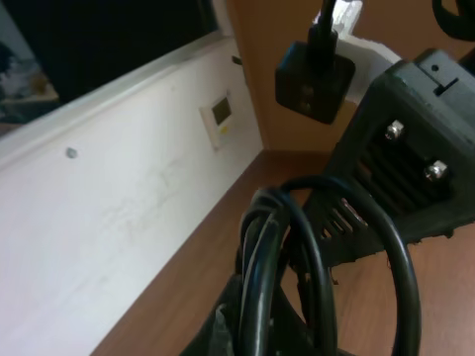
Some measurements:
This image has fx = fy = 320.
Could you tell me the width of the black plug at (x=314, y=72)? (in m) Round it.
roughly 0.04 m

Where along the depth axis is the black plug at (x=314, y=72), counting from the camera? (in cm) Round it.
roughly 18 cm

